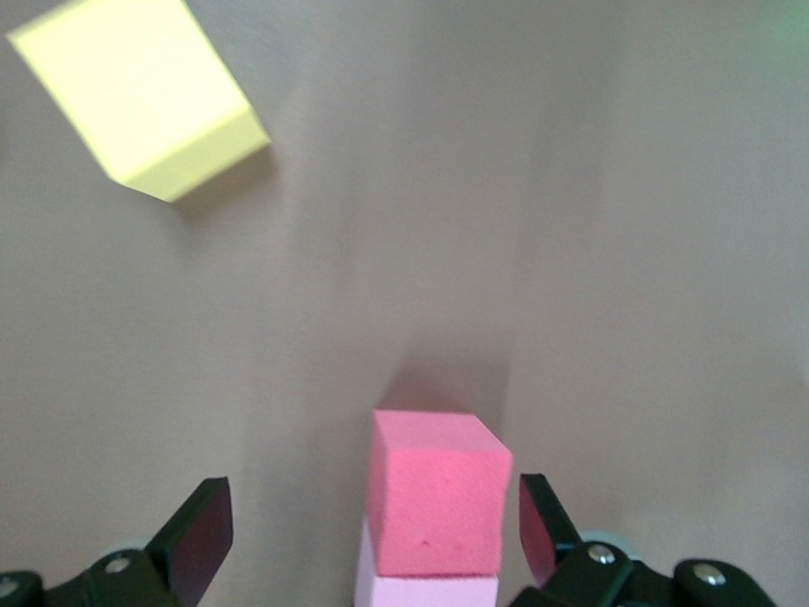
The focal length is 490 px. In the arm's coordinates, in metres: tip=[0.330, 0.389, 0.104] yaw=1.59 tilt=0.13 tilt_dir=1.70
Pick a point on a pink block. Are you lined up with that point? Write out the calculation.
Pink block: pixel (439, 467)
Going straight down, the gripper lands at: (361, 394)
Error right in the picture: about 0.032 m
Error up in the picture: about -0.018 m
Picture right, in the arm's axes = (cos(yaw), sin(yaw)) = (cos(1.59), sin(1.59)) = (-0.019, 1.000)
Picture up, in the arm's axes = (-sin(yaw), cos(yaw)) = (-1.000, -0.019)
Move = error right * picture right + error up * picture up = 0.032 * (-0.019, 1.000) + (-0.018) * (-1.000, -0.019) = (0.017, 0.032) m
Goal = tip + move = (0.330, 0.389) + (0.017, 0.032) = (0.347, 0.421) m
Length of the move = sqrt(0.017^2 + 0.032^2) = 0.036 m
Lined up (within 0.02 m)? 0.036 >= 0.02, so no
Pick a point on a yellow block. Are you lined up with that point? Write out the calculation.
Yellow block: pixel (130, 68)
Going straight down, the gripper lands at: (361, 394)
Error right in the picture: about -0.087 m
Error up in the picture: about 0.148 m
Picture right, in the arm's axes = (cos(yaw), sin(yaw)) = (cos(1.59), sin(1.59)) = (-0.019, 1.000)
Picture up, in the arm's axes = (-sin(yaw), cos(yaw)) = (-1.000, -0.019)
Move = error right * picture right + error up * picture up = -0.087 * (-0.019, 1.000) + 0.148 * (-1.000, -0.019) = (-0.146, -0.090) m
Goal = tip + move = (0.330, 0.389) + (-0.146, -0.090) = (0.184, 0.299) m
Length of the move = sqrt((-0.146)^2 + (-0.090)^2) = 0.172 m
Lined up (within 0.02 m)? 0.172 >= 0.02, so no
